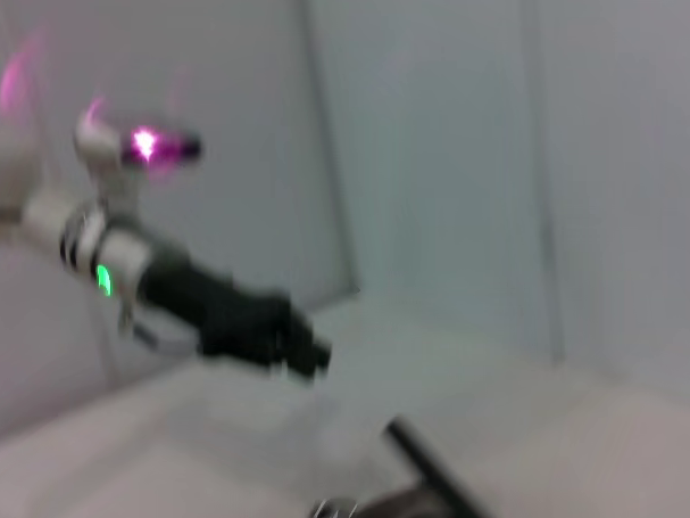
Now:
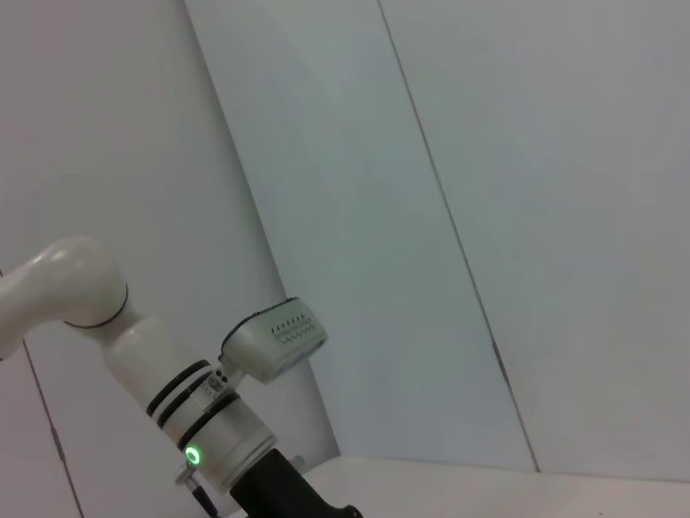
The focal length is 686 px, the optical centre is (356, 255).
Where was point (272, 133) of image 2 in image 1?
out of view
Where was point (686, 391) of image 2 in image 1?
out of view
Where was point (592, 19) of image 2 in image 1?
out of view
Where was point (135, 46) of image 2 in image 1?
out of view
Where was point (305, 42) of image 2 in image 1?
out of view
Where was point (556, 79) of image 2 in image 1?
out of view
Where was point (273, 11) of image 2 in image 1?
out of view
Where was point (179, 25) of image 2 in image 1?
out of view
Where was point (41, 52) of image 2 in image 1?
out of view
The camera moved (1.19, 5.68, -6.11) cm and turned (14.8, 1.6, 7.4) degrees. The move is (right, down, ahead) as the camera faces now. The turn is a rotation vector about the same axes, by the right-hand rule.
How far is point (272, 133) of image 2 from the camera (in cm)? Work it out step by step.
Match in image 1: out of view, so can't triangulate
Depth ≈ 100.7 cm
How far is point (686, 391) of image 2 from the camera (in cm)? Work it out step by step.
Match in image 1: out of view, so can't triangulate
Depth ≈ 61.4 cm
